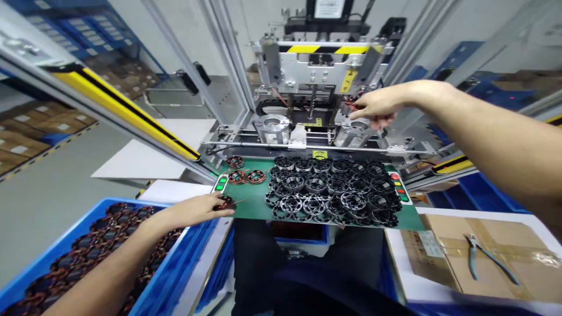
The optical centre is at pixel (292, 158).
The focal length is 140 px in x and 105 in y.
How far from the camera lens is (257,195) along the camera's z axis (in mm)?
486

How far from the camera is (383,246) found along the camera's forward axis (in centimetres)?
60.6

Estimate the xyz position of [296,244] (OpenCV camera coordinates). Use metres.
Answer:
(0.030, 0.856, 1.051)

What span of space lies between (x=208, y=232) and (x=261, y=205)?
0.294 m

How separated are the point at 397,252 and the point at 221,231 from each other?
28.84 inches

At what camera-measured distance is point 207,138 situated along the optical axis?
47.8 cm

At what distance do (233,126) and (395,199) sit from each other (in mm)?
730

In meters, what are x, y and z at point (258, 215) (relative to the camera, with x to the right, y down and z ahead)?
(-0.112, 0.248, 0.460)

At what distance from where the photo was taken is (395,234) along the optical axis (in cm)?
60.8

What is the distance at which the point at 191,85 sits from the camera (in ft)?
1.788

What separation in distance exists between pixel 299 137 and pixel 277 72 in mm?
323

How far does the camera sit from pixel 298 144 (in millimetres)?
441

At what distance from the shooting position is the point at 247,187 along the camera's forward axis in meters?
0.507

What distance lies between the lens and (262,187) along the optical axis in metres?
0.503

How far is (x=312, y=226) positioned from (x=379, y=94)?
4.181 ft

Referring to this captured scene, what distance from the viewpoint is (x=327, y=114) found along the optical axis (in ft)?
2.982

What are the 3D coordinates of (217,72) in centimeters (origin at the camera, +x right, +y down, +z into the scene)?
(-50.8, -77.8, 95.2)
